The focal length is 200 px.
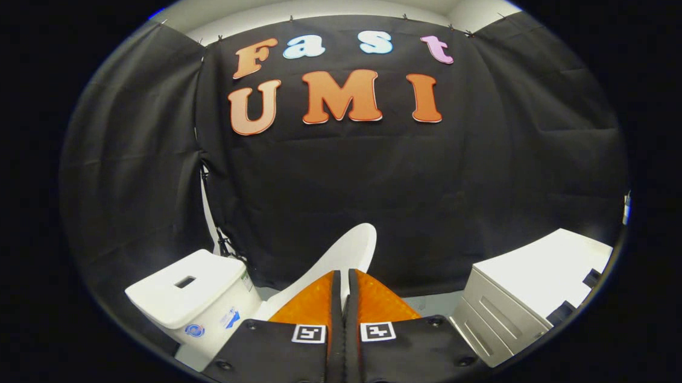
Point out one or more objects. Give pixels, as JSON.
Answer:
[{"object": "raised toilet lid", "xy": [347, 250]}]

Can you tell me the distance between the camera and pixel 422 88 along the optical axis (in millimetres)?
939

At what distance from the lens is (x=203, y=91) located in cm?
95.9

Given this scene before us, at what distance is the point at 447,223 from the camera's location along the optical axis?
3.507ft

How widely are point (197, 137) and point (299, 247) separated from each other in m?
1.089

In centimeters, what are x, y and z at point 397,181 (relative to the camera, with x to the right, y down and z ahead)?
(30.6, -6.2, 103.6)

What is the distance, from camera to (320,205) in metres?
1.087

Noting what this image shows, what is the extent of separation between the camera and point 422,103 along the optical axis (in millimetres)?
956

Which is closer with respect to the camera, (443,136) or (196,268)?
(196,268)

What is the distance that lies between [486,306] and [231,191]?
1.440m

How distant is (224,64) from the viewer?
93.7cm

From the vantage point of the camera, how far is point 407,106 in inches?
37.87

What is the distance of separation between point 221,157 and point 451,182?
144.6 cm

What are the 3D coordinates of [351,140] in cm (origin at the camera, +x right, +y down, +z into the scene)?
(5.6, -30.7, 100.5)

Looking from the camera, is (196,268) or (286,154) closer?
(196,268)

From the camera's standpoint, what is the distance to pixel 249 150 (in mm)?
1057

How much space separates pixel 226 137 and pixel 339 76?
0.814 meters
